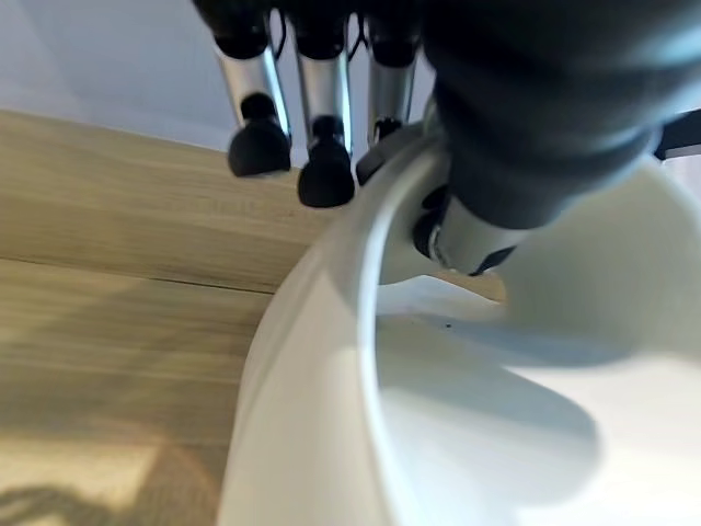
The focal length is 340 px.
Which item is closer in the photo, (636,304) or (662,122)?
(662,122)

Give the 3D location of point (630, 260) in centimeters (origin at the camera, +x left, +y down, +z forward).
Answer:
(-10.6, -0.8, 13.2)

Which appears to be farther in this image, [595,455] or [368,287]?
[595,455]

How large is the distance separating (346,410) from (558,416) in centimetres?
12.0

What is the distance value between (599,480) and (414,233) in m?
0.121

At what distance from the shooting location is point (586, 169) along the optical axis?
0.060 meters

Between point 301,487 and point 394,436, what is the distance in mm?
77

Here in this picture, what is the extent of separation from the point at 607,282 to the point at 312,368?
0.132 metres

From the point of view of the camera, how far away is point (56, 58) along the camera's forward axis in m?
0.312

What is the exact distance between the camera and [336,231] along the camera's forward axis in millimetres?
87

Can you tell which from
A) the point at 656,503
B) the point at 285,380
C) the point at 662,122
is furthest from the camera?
the point at 656,503

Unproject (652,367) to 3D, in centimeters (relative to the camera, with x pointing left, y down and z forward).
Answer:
(-11.9, 3.5, 13.8)

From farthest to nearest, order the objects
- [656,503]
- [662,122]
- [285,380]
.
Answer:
[656,503], [285,380], [662,122]

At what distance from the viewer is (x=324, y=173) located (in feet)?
0.439

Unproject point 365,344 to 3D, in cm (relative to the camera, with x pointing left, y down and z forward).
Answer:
(-0.2, 1.2, 6.7)

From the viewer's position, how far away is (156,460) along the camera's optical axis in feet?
0.576

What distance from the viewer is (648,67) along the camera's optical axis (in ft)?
0.148

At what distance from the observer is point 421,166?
0.089 m

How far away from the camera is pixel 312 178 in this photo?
0.135 meters

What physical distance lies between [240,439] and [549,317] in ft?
0.475

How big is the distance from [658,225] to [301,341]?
0.131 meters

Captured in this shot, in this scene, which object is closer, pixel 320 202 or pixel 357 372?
pixel 357 372

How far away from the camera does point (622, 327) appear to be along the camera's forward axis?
144 millimetres
